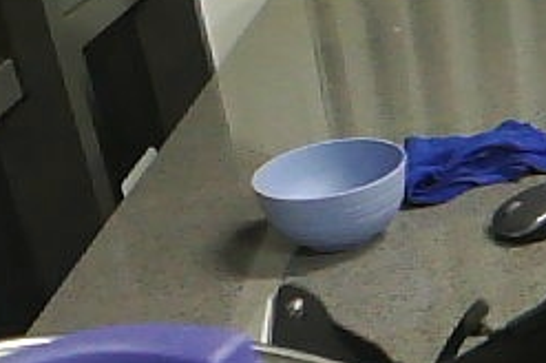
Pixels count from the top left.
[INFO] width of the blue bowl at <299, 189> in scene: 13 centimetres
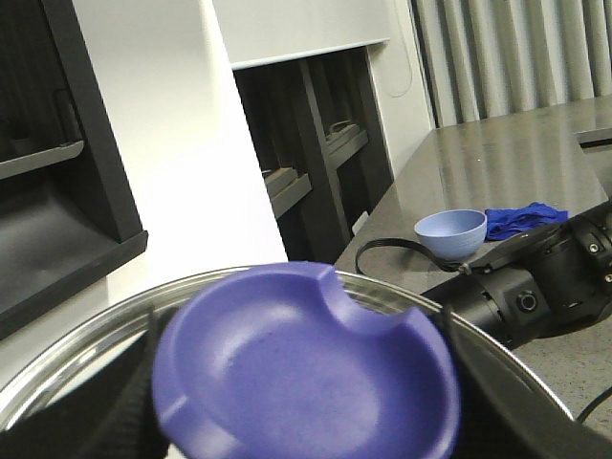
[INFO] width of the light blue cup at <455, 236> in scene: 13 centimetres
